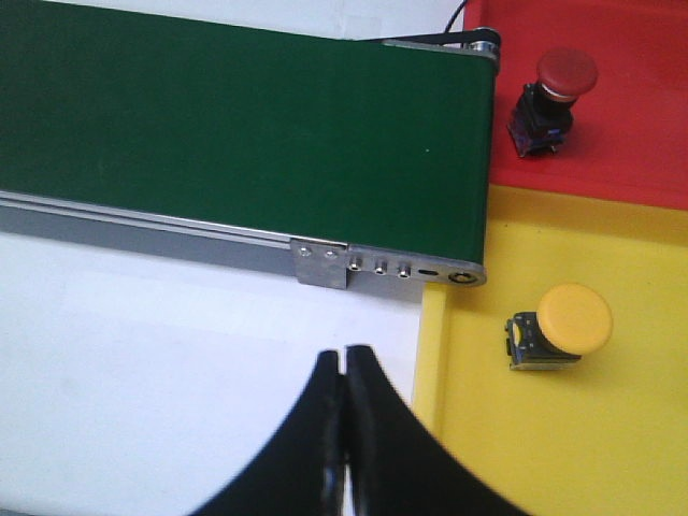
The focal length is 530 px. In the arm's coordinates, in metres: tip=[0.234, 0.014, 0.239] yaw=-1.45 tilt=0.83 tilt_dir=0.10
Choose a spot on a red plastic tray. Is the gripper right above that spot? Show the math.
Red plastic tray: at (625, 151)
Going straight down, the gripper lands at: (350, 472)
Offset right in the image ≈ 0.215 m
Offset up in the image ≈ 0.222 m
Image right, in the arm's axes = (cos(yaw), sin(yaw)) = (cos(-1.45), sin(-1.45)) = (0.121, -0.993)
Image up, in the arm's axes = (-sin(yaw), cos(yaw)) = (0.993, 0.121)
Move = offset right · image right + offset up · image up = 0.215 · (0.121, -0.993) + 0.222 · (0.993, 0.121) = (0.246, -0.187) m
Goal = tip + move = (0.234, 0.014) + (0.246, -0.187) = (0.480, -0.173) m
Distance to move = √(0.246² + (-0.187)²) = 0.309 m
Lined up (within 0.02 m)? 0.309 ≥ 0.02, so no
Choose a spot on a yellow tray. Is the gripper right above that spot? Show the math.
Yellow tray: at (586, 440)
Going straight down, the gripper lands at: (350, 472)
Offset right in the image ≈ 0.144 m
Offset up in the image ≈ 0.016 m
Image right, in the arm's axes = (cos(yaw), sin(yaw)) = (cos(-1.45), sin(-1.45)) = (0.121, -0.993)
Image up, in the arm's axes = (-sin(yaw), cos(yaw)) = (0.993, 0.121)
Move = offset right · image right + offset up · image up = 0.144 · (0.121, -0.993) + 0.016 · (0.993, 0.121) = (0.033, -0.141) m
Goal = tip + move = (0.234, 0.014) + (0.033, -0.141) = (0.267, -0.127) m
Distance to move = √(0.033² + (-0.141)²) = 0.145 m
Lined up (within 0.02 m)? 0.145 ≥ 0.02, so no
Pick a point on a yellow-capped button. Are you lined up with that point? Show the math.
Yellow-capped button: at (574, 316)
Going straight down, the gripper lands at: (350, 472)
Offset right in the image ≈ 0.117 m
Offset up in the image ≈ 0.066 m
Image right, in the arm's axes = (cos(yaw), sin(yaw)) = (cos(-1.45), sin(-1.45)) = (0.121, -0.993)
Image up, in the arm's axes = (-sin(yaw), cos(yaw)) = (0.993, 0.121)
Move = offset right · image right + offset up · image up = 0.117 · (0.121, -0.993) + 0.066 · (0.993, 0.121) = (0.080, -0.108) m
Goal = tip + move = (0.234, 0.014) + (0.080, -0.108) = (0.314, -0.094) m
Distance to move = √(0.080² + (-0.108)²) = 0.134 m
Lined up (within 0.02 m)? 0.134 ≥ 0.02, so no
